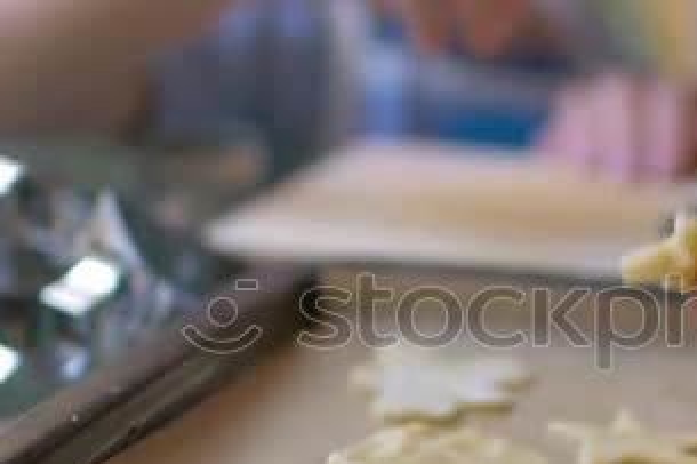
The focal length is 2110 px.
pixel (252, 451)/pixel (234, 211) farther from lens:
pixel (234, 211)
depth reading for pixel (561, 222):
34.4 inches
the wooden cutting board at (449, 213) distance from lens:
34.9 inches
